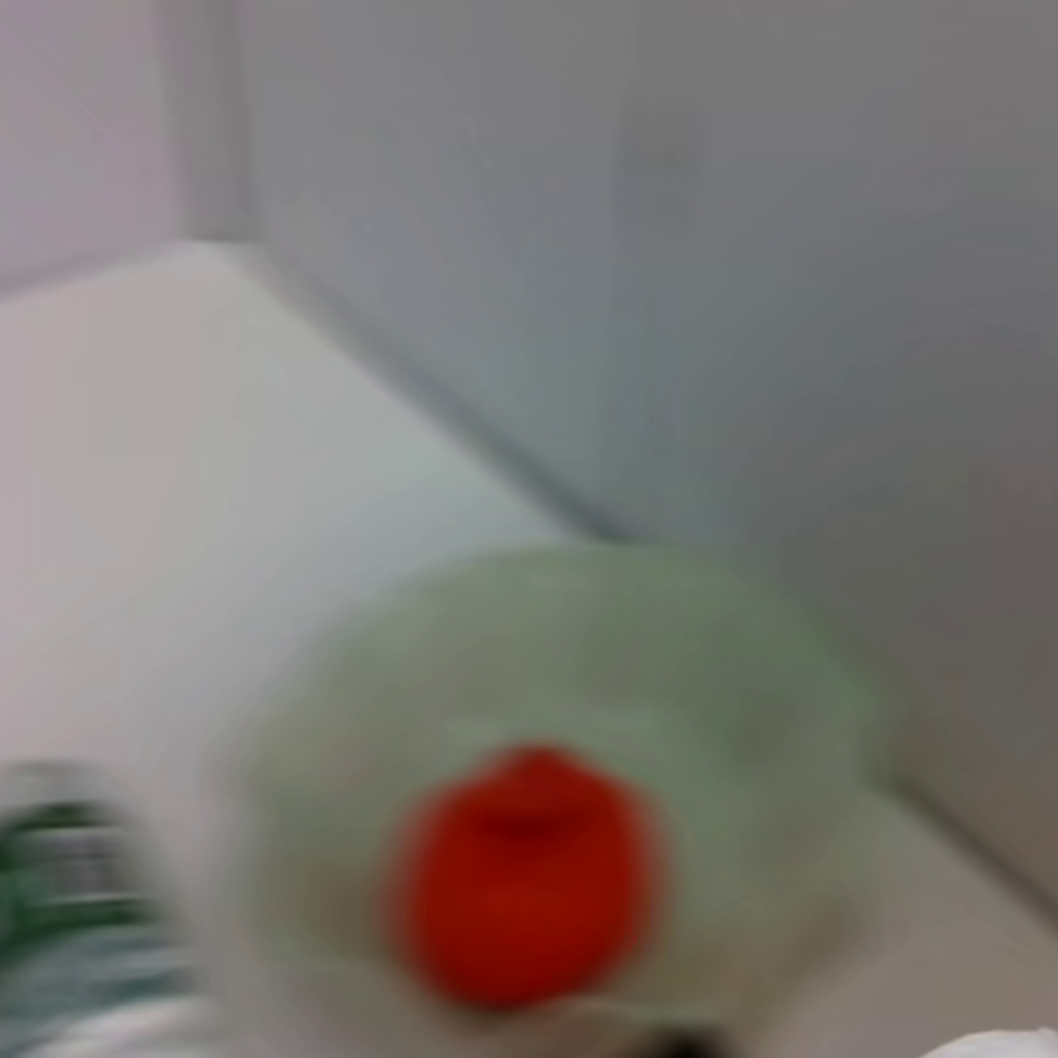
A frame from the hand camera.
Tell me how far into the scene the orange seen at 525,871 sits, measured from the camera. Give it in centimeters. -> The orange seen at 525,871 sits about 41.5 centimeters away.
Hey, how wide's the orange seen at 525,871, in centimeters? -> 8.6 centimeters
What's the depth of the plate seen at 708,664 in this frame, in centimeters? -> That's 49.3 centimeters.
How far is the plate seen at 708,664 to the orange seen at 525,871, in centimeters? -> Roughly 11.2 centimeters in a straight line.
